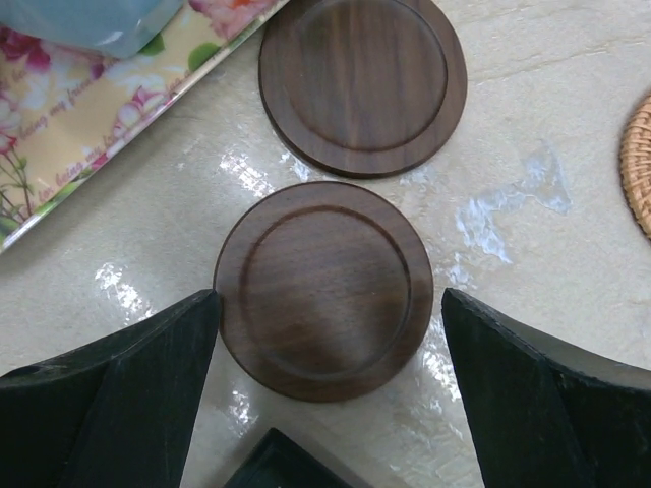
Is the strip of image to the left of the light blue cup narrower than the strip to its right? Answer in JSON.
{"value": "yes"}
From the camera's perspective, if the gripper moves sideways to knock the light blue cup aside, is the gripper side farthest from the light blue cup its right or left? Answer in JSON.
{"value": "right"}
